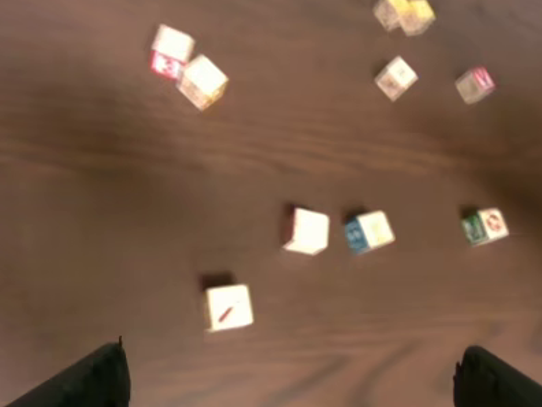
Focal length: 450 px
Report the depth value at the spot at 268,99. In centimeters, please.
46.4 cm.

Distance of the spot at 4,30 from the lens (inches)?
15.5 in.

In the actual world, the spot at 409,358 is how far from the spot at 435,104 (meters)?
0.312 m.

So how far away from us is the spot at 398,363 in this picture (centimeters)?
40.9 cm.

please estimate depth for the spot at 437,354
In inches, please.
16.8 in.

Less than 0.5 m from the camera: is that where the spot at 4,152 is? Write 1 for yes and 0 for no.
1

